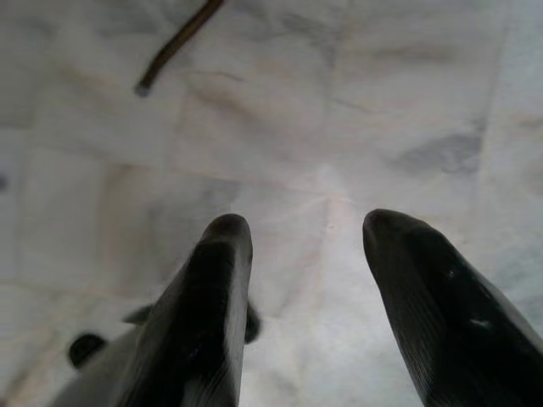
- range to the surface at 389,64 (cm): 75.2
- the surface at 321,127 compared to the surface at 33,25, nearer: surface at 321,127
- the surface at 389,64 to the surface at 299,143 straight line (cm): 28.4
- distance from the surface at 346,371 to the surface at 298,313 (cm): 14.9
- distance from camera to the surface at 298,313 (cm): 66.5
